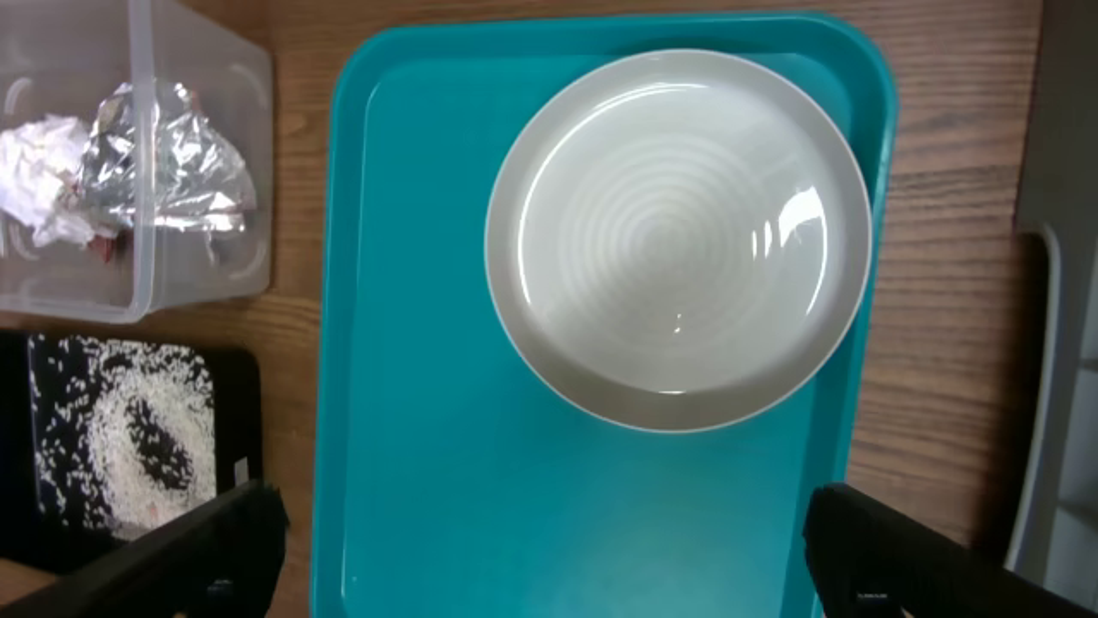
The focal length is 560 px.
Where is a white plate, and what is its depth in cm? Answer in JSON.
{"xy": [680, 232], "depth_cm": 28.8}
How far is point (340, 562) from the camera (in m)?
0.378
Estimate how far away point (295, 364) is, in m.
0.383
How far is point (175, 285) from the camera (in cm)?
30.4
